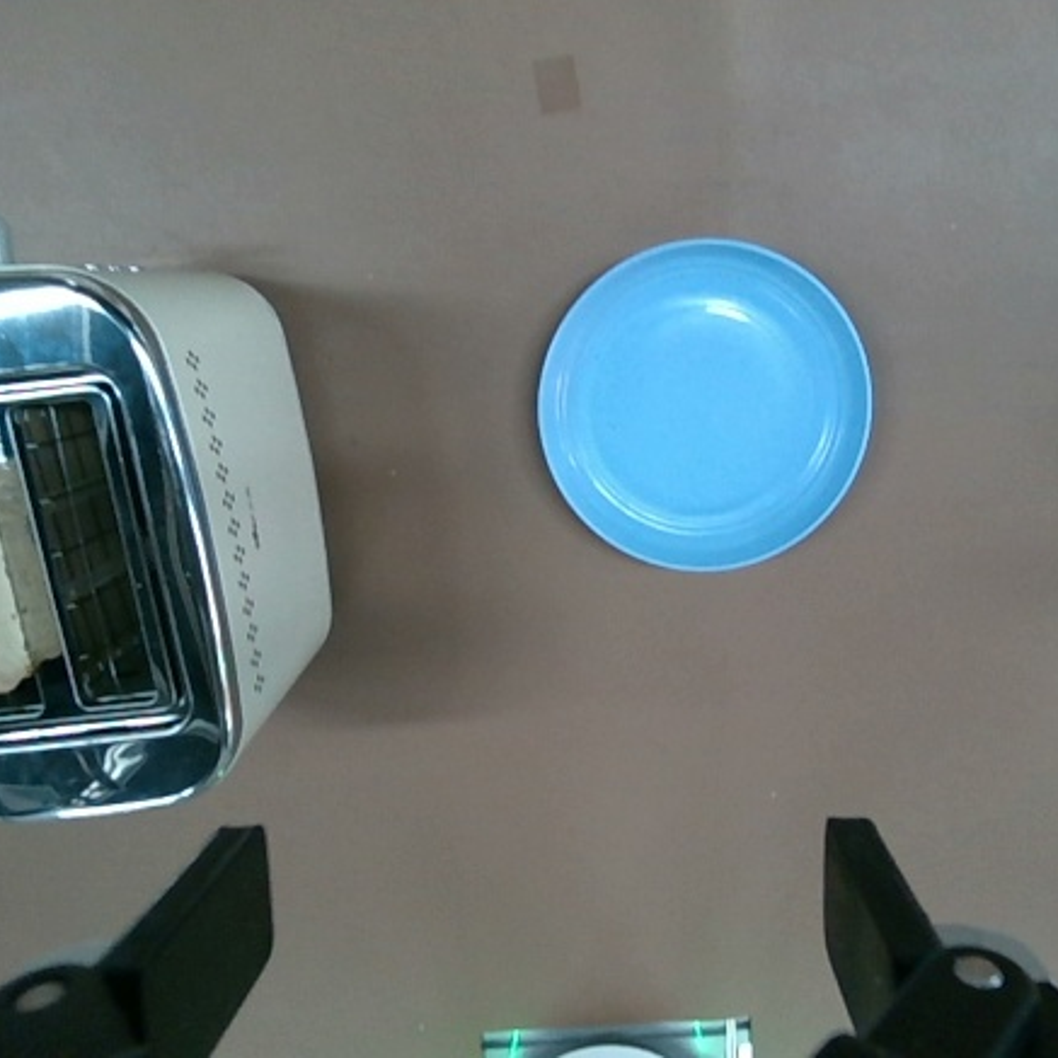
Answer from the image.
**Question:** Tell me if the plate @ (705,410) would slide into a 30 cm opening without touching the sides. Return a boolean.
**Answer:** true

